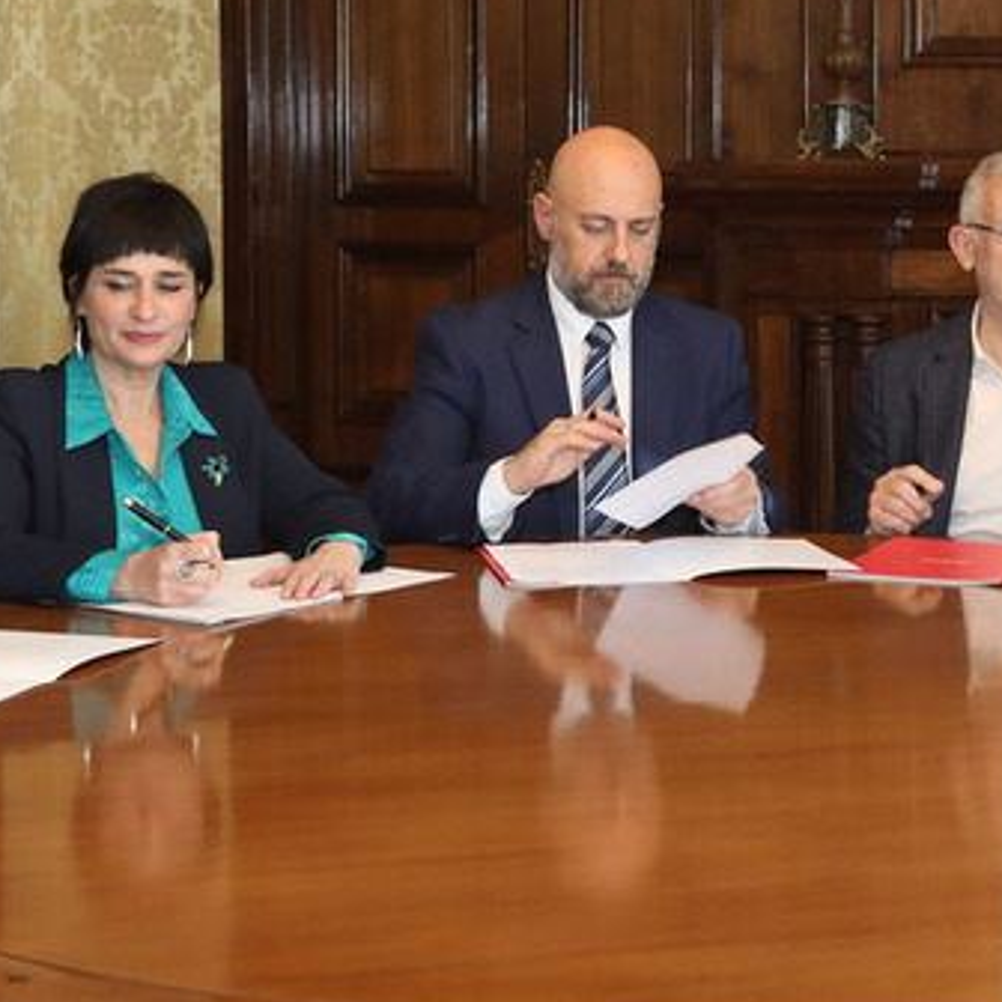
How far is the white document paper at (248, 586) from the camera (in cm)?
262.9
